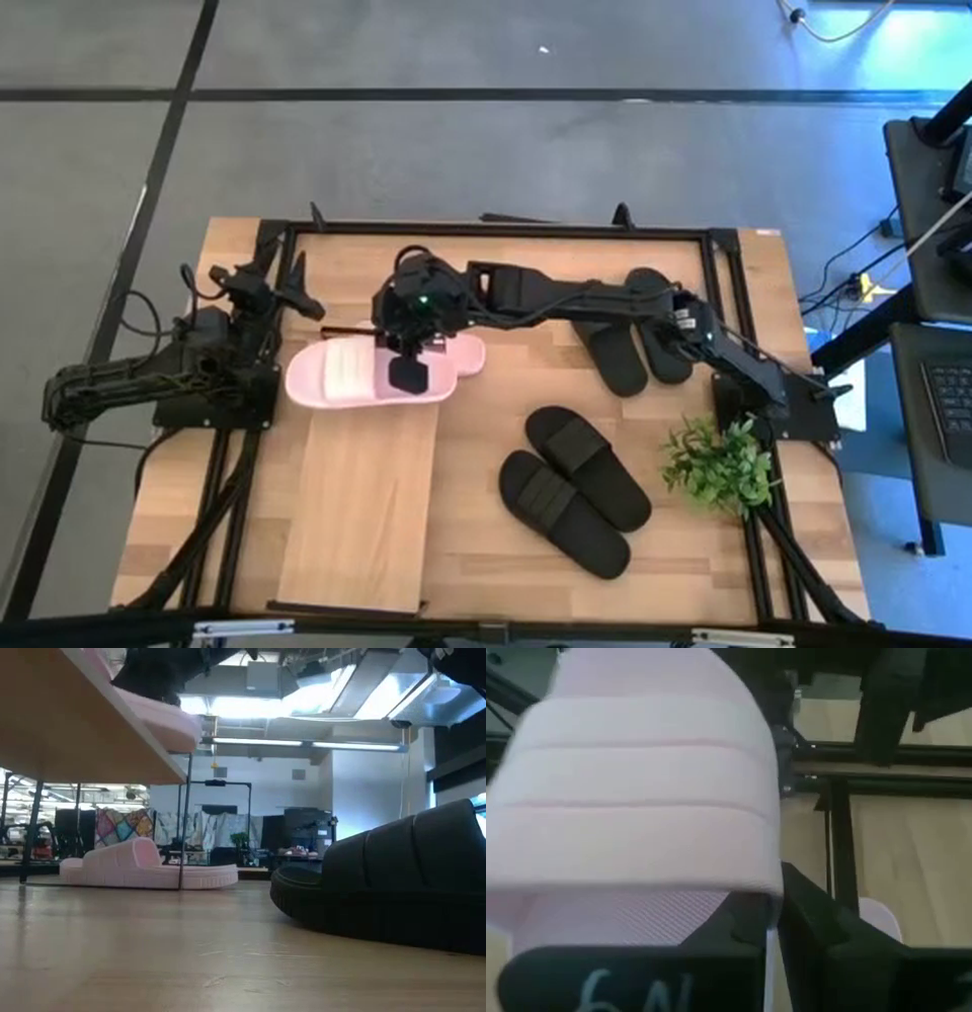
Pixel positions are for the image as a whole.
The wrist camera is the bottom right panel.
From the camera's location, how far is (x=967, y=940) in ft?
1.01

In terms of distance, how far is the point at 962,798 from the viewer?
0.40 m

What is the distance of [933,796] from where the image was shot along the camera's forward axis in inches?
15.98

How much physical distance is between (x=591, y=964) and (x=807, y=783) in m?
0.41

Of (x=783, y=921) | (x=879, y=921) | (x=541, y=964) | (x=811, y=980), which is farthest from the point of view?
(x=879, y=921)

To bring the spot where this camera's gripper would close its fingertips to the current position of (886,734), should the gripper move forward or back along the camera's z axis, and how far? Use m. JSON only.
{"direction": "forward", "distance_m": 0.053}

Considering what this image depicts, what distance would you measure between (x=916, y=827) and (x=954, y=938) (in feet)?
0.43

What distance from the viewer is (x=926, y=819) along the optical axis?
1.277 ft

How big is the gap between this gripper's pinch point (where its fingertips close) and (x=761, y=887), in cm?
2.6

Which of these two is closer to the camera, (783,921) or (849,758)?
(783,921)

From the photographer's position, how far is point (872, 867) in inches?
14.21

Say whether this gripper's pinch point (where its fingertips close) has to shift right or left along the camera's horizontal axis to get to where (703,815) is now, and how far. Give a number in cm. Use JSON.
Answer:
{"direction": "left", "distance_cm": 2.3}

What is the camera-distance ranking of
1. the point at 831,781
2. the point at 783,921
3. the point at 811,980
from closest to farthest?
the point at 811,980 → the point at 783,921 → the point at 831,781

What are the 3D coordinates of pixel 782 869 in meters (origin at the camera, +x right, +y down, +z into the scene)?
(0.016, 0.011, 0.096)

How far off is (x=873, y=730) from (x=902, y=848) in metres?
0.26

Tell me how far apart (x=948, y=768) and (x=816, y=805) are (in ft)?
0.60

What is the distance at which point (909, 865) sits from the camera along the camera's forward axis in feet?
1.18

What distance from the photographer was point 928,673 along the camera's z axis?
0.465 ft

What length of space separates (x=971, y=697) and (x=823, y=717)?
34.6 centimetres

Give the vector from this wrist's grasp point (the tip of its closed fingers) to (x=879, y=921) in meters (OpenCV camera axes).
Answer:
(0.138, 0.074, 0.218)

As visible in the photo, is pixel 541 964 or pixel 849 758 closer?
pixel 541 964

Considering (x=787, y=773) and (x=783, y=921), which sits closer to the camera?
(x=783, y=921)

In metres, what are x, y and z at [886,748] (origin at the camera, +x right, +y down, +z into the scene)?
(0.082, -0.042, 0.167)

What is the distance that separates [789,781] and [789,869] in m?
0.34

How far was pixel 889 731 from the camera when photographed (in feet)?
0.52

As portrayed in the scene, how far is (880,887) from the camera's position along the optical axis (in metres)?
0.35

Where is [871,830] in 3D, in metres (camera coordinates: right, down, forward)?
(0.170, 0.001, 0.387)
